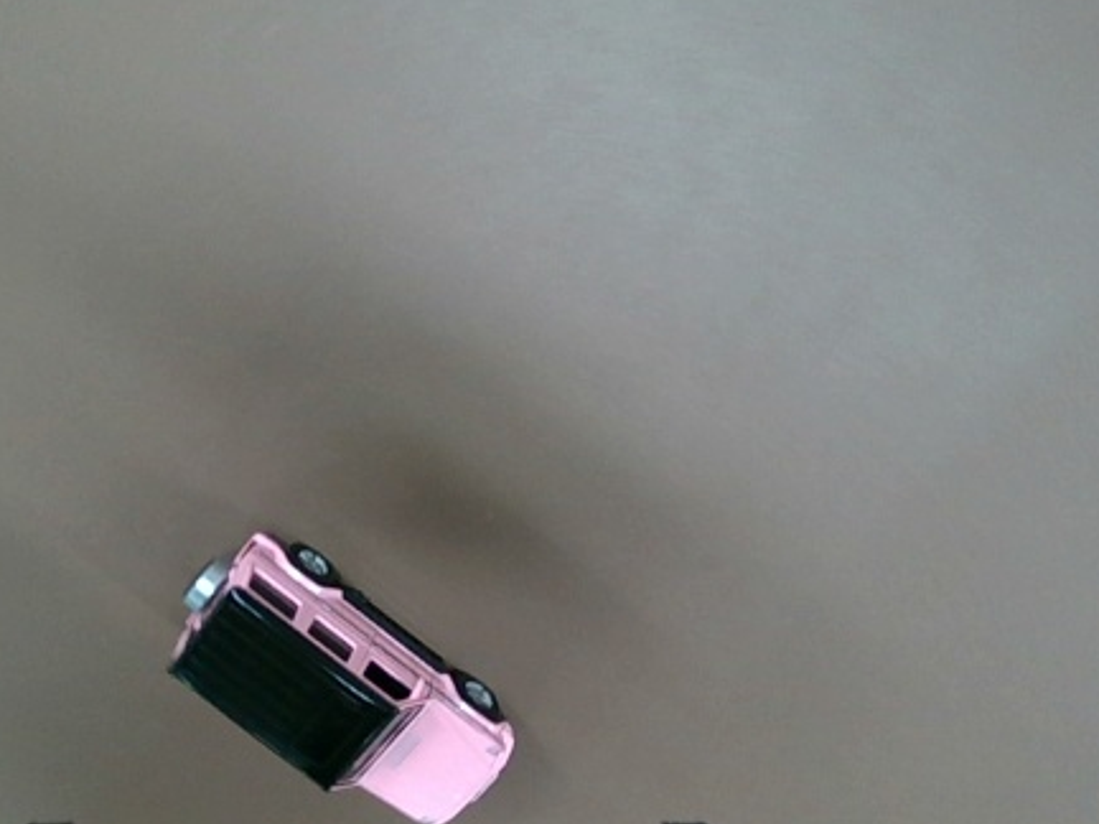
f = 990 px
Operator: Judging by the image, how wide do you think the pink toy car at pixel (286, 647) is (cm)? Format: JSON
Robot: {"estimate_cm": 6.2}
